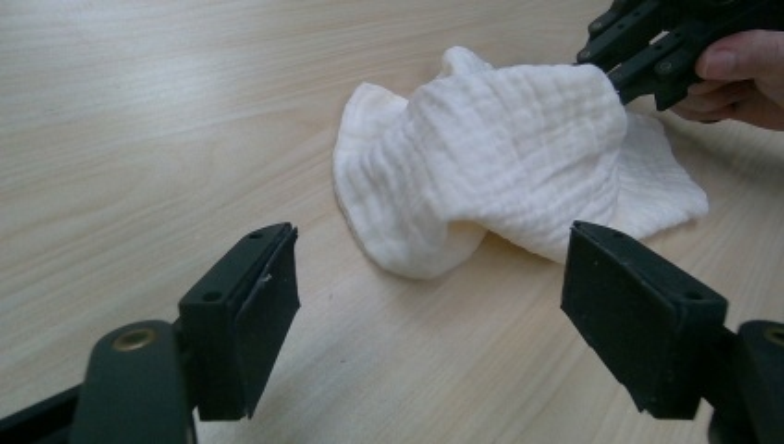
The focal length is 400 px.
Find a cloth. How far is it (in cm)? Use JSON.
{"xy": [513, 152], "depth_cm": 16.2}
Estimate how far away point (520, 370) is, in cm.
15.0
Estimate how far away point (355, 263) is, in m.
0.162
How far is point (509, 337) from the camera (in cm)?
15.8
